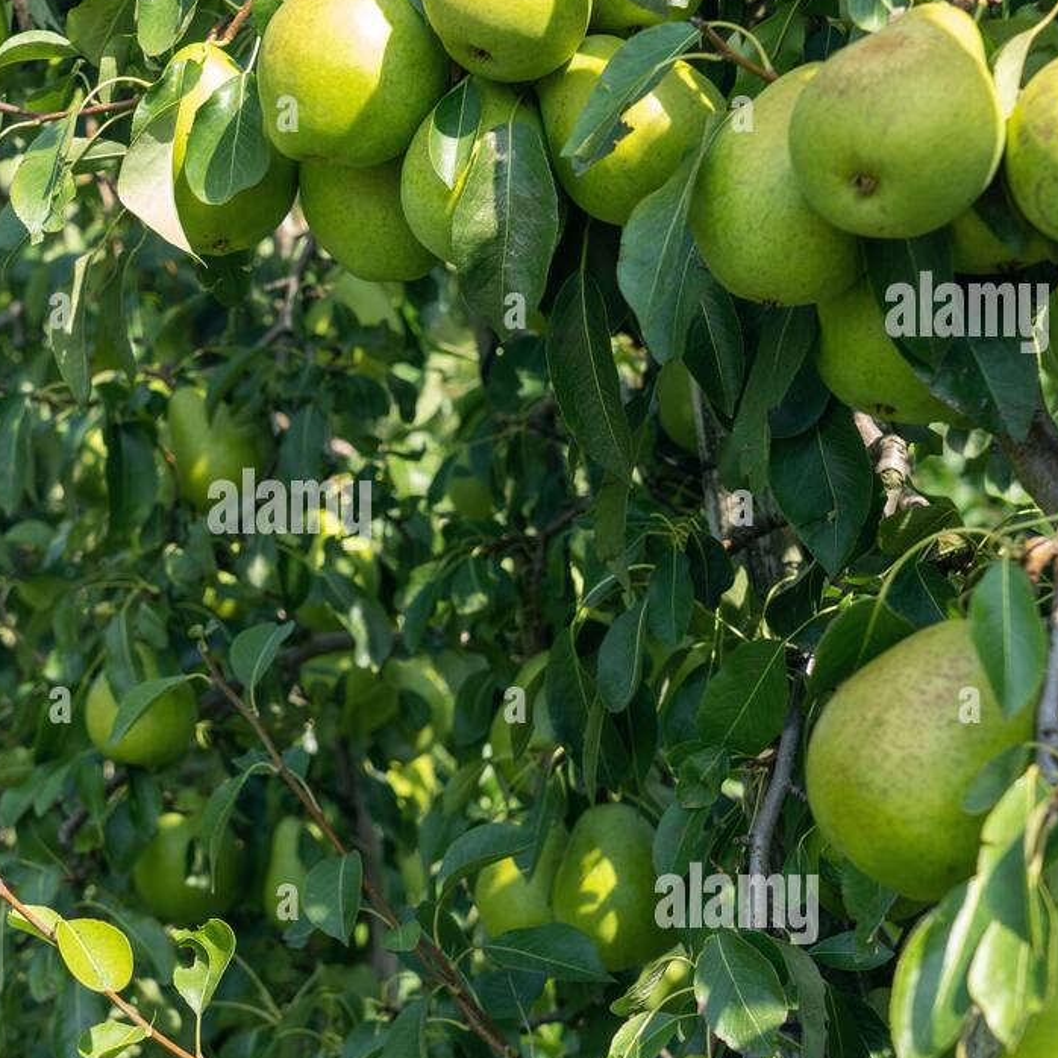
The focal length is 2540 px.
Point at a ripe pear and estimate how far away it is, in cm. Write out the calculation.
Pixel: (911, 760)
Opposite edges: (881, 882), (945, 622)
Apparent size = sqrt((945 - 881)**2 + (882 - 622)**2) = 268 px
True size ~ 8.9 cm
Distance = focal length * true size / apparent size = 2540 * 8.9 / 268 = 84.4 cm
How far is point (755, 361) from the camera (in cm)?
99.6
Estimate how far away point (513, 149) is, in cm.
100.4
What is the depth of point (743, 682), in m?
1.020
